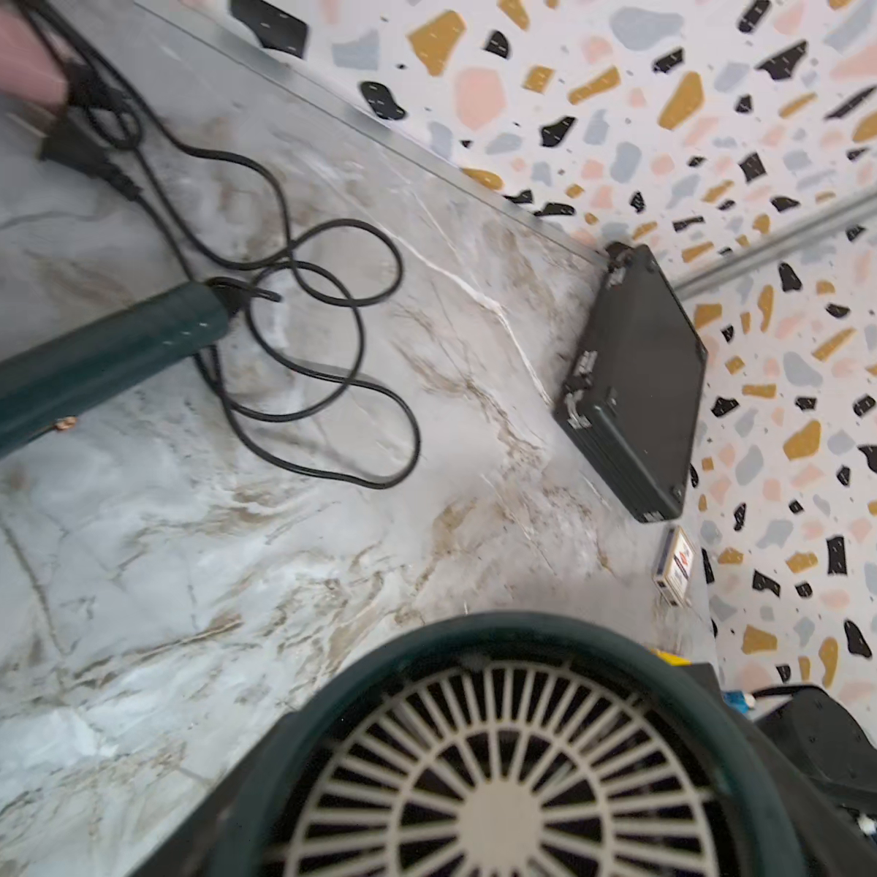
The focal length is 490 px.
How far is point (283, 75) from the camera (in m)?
0.40
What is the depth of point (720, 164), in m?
0.59
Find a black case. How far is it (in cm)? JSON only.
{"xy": [629, 397], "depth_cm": 56.3}
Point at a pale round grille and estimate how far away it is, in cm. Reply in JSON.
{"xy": [507, 772], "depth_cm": 7.0}
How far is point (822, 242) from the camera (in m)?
0.72
